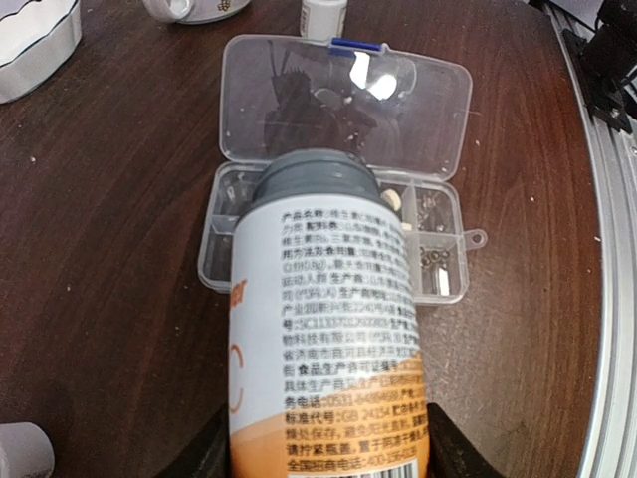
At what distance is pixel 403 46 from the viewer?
0.25 m

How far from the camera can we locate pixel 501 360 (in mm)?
157

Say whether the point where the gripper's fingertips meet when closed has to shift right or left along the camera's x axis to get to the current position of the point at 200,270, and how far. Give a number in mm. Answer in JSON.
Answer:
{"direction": "left", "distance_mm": 59}

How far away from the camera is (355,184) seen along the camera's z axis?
8.9 centimetres

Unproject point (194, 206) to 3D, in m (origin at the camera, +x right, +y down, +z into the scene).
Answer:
(-0.072, -0.023, 0.171)

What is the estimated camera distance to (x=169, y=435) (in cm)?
12.7

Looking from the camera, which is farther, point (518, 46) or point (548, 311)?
point (518, 46)

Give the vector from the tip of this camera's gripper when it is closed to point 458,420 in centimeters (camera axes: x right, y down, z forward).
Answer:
(6.4, 3.2, 5.0)

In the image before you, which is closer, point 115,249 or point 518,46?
point 115,249

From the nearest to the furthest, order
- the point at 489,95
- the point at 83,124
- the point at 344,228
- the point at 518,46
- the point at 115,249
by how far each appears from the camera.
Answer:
the point at 344,228 < the point at 115,249 < the point at 83,124 < the point at 489,95 < the point at 518,46

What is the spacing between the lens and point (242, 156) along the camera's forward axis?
168 millimetres

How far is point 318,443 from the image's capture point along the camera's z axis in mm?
58

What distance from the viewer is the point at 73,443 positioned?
0.379ft

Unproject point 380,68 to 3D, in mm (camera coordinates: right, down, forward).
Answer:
(26, -89, 148)

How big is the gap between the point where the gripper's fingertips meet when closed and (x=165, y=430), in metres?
0.09

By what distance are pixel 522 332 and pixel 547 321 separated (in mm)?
23

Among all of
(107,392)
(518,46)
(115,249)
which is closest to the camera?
(107,392)

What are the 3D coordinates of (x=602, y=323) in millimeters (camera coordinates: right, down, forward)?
(188, 50, 172)

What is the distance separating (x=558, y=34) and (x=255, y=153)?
478 mm

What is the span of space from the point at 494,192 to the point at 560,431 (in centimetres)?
15.6

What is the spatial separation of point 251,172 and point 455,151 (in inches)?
4.34

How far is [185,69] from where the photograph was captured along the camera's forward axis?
0.693 feet

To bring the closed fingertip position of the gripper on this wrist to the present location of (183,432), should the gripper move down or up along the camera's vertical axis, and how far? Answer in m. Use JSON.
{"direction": "down", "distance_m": 0.031}

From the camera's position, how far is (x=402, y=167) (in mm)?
175

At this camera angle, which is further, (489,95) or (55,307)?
(489,95)

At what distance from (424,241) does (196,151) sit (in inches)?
5.48

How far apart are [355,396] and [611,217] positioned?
277mm
